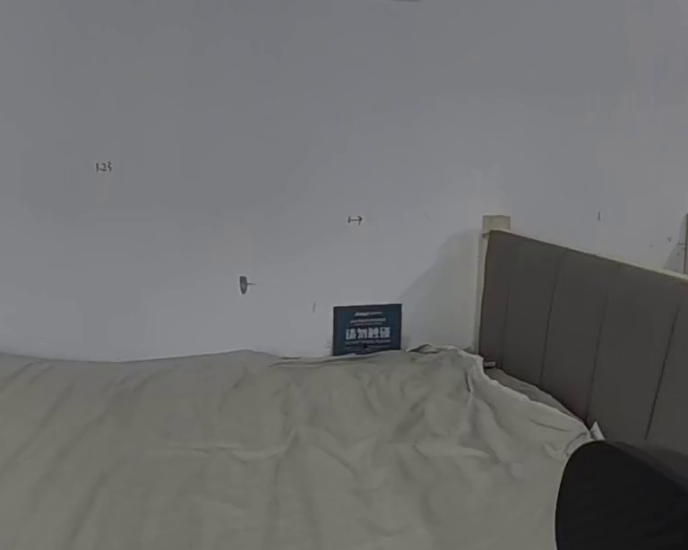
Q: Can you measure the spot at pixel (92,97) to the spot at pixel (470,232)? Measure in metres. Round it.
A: Roughly 1.00 metres in a straight line.
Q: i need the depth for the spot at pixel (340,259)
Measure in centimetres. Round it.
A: I'd say 124 centimetres.
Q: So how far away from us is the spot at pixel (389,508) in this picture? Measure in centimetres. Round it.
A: Estimated at 65 centimetres.
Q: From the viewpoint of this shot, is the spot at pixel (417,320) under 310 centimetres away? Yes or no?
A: yes
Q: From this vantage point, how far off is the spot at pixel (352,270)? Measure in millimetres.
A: 1256 millimetres or so.
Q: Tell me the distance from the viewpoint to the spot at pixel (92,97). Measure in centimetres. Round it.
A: Approximately 105 centimetres.
